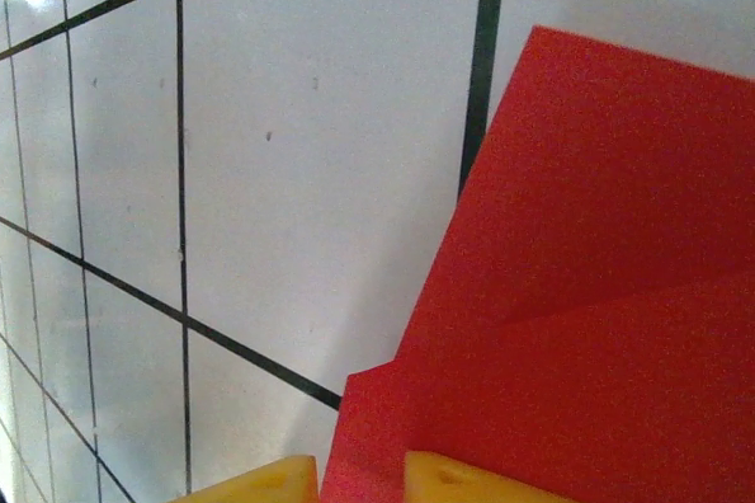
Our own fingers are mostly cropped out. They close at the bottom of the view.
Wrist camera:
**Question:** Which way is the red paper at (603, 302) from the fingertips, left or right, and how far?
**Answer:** 3.0 centimetres to the right

